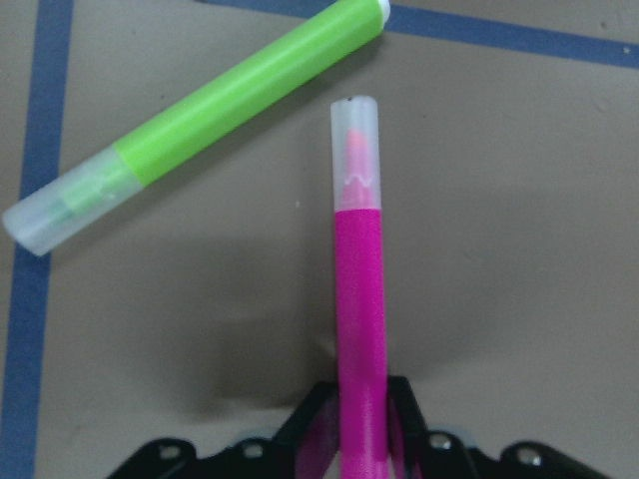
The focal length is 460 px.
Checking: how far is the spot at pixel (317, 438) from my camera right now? 4.8 in
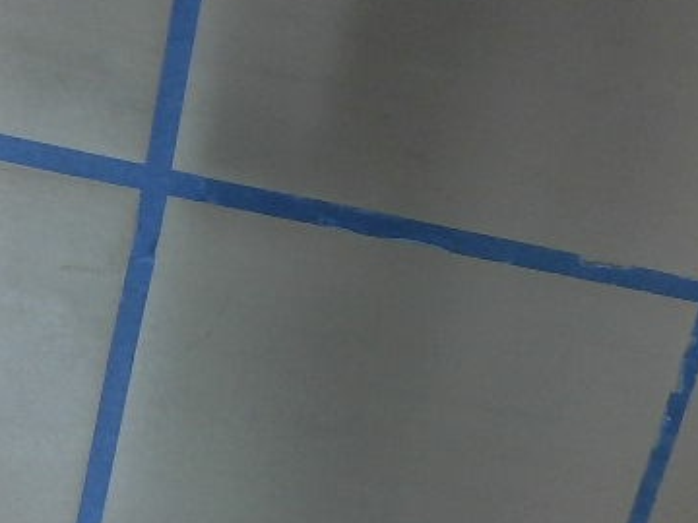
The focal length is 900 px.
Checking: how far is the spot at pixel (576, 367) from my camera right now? 15.5 in
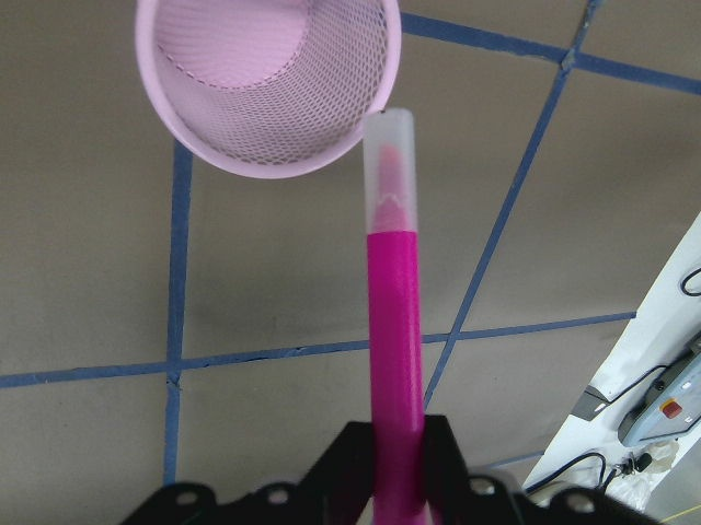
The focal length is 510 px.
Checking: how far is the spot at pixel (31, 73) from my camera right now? 9.1 in
